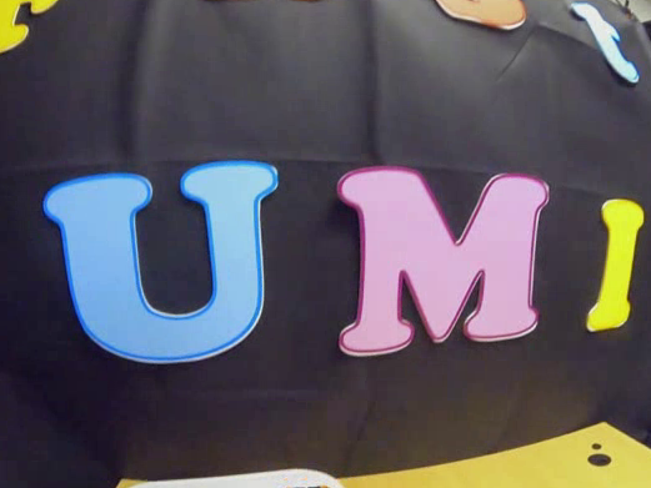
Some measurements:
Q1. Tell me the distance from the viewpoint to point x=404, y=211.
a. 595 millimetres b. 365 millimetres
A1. a

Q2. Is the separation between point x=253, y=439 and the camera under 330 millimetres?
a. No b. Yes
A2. a

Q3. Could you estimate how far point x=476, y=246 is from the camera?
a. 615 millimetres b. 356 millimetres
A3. a

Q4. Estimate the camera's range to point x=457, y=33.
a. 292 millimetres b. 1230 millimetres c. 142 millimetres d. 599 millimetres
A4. d

